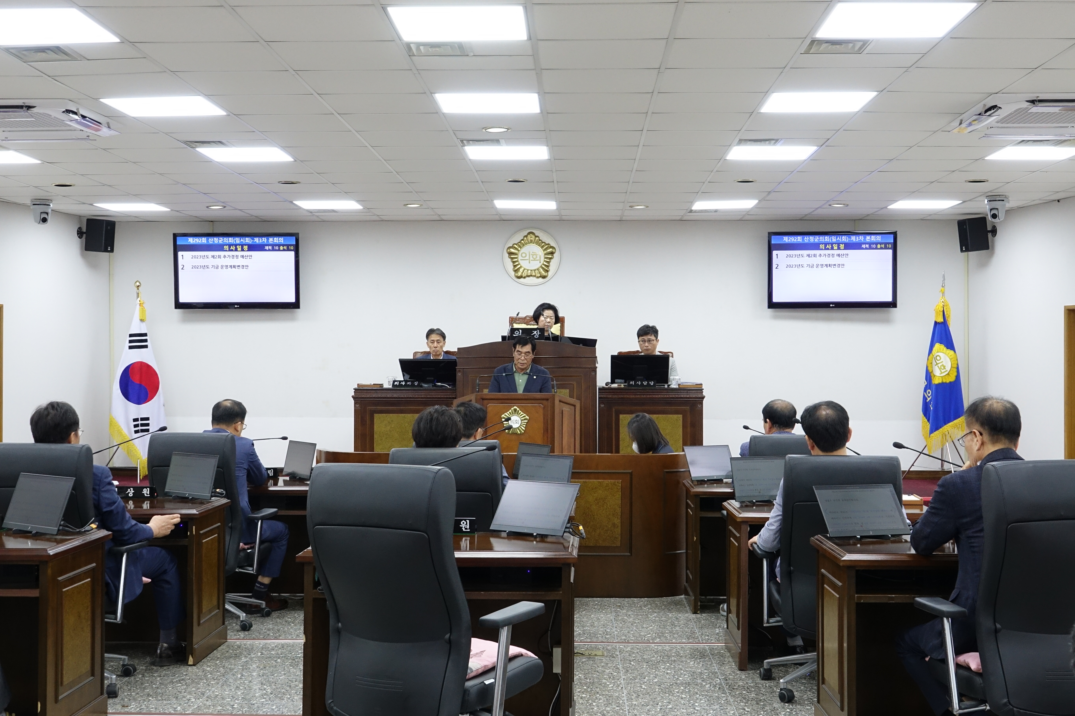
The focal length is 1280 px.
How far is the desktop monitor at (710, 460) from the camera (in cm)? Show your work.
Endpoints: (687, 462), (730, 462)
Physical size: about 27.5 cm
Size in pixels = 730 - 687 = 43 px
Distance from the camera = focal length * physical size / size in pixels = 1280 * 27.5 / 43 = 818.6 cm
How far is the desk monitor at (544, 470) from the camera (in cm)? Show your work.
Endpoints: (514, 471), (571, 474)
Physical size: about 29.5 cm
Size in pixels = sqrt((571 - 514)^2 + (474 - 471)^2) = 57 px
Distance from the camera = focal length * physical size / size in pixels = 1280 * 29.5 / 57 = 662.5 cm
